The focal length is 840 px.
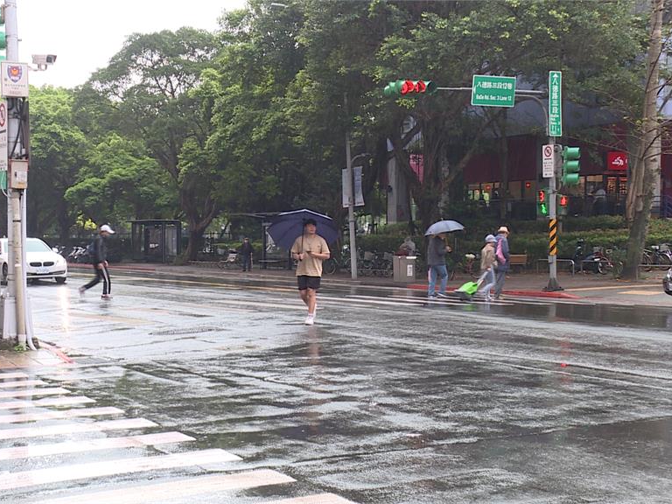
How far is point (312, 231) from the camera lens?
1535 centimetres

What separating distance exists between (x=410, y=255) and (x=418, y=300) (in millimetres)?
11273

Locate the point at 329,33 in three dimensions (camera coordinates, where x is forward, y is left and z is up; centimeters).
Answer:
(2941, 23, 762)

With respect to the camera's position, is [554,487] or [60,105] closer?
[554,487]

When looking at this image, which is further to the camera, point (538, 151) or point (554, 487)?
point (538, 151)

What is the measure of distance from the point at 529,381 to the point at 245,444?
4.14 m

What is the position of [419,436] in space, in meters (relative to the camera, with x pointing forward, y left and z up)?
(7.21, -0.71, -1.57)

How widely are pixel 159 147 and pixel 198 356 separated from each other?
124 ft

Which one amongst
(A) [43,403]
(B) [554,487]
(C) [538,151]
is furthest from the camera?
(C) [538,151]

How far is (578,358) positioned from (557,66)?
18654 millimetres

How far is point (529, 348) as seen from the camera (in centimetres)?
1258

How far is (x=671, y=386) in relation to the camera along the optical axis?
31.4 ft

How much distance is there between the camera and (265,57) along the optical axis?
116 feet

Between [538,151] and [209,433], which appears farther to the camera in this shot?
[538,151]

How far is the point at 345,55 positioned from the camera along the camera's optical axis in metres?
29.5

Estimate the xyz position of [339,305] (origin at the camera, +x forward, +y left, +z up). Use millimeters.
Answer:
(20200, -72, -1290)

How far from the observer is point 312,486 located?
574 centimetres

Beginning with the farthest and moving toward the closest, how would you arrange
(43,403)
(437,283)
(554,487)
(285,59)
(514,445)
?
1. (285,59)
2. (437,283)
3. (43,403)
4. (514,445)
5. (554,487)

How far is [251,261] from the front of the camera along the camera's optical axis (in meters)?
45.8

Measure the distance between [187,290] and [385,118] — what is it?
9.59 metres

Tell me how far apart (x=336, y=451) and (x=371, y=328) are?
28.3ft

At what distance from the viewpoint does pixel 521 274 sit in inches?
1341

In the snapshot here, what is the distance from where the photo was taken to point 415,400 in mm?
8773
